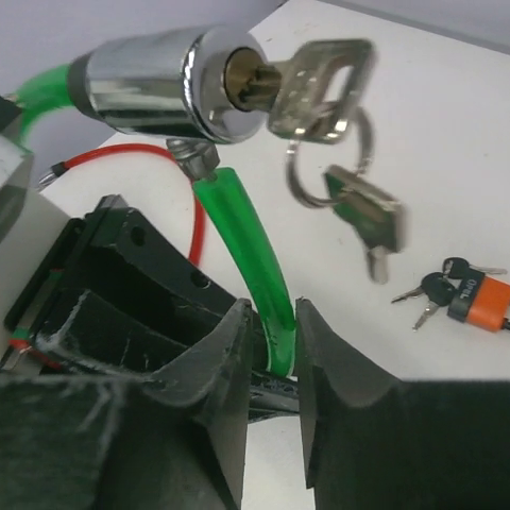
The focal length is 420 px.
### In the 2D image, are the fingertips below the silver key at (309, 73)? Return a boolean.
true

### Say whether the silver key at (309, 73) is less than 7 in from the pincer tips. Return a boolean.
true

